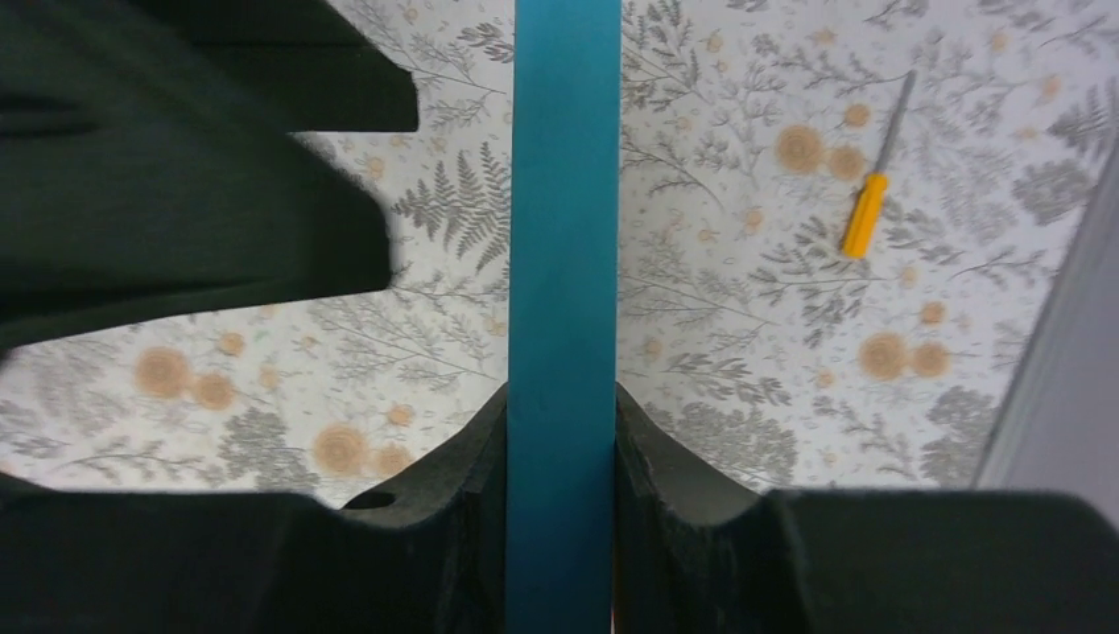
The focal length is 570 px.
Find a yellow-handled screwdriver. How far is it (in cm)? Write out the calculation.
Pixel: (864, 218)
Opposite edges: (851, 257), (913, 71)
Apparent size = sqrt((913 - 851)**2 + (257 - 71)**2) = 196 px
True size ~ 16.2 cm
Depth = focal length * true size / apparent size = 570 * 16.2 / 196 = 47.1 cm
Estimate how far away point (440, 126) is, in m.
0.436
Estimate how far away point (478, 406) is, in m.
0.448
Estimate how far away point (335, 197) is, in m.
0.071
